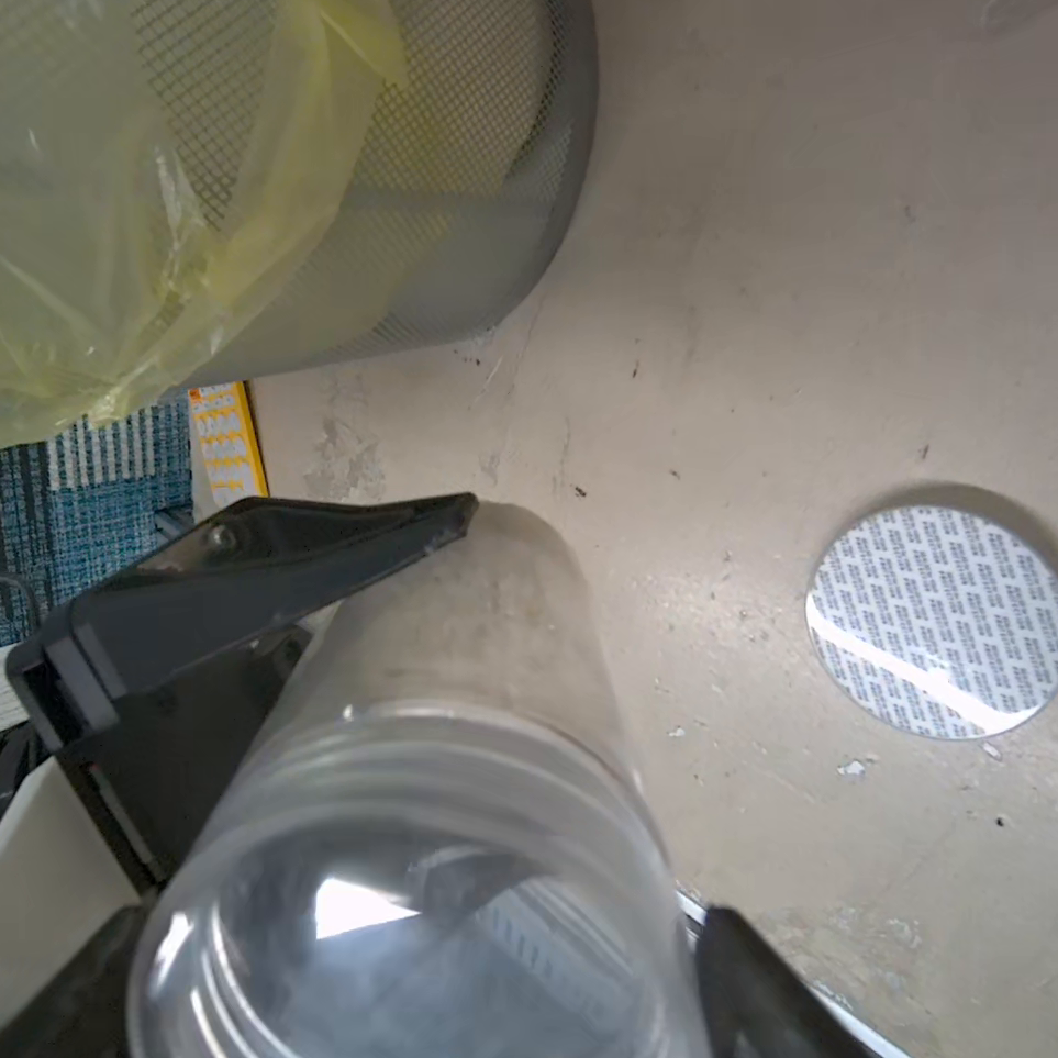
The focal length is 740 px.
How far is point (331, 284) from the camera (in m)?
0.281
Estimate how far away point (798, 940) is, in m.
0.348
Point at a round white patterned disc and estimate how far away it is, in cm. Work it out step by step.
Pixel: (940, 625)
Endpoints: (878, 715), (1003, 529)
Apparent span = √((1003 − 878)² + (715 − 529)²) = 224 px
Actual span ≈ 8.2 cm
Distance from the camera = focal length × actual span / apparent span = 740 × 8.2 / 224 = 27.1 cm
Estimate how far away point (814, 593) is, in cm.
31.0
